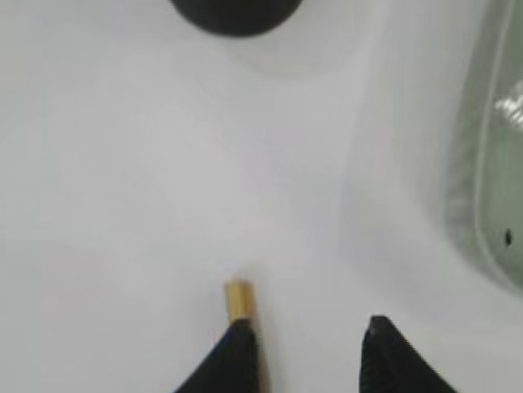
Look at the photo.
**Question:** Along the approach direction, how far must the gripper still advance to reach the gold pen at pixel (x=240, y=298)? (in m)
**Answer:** 0.118 metres

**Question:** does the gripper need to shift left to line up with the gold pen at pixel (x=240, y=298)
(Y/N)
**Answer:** Y

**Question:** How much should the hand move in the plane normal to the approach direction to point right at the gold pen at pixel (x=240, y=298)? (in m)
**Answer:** left by 0.031 metres and down by 0.065 metres

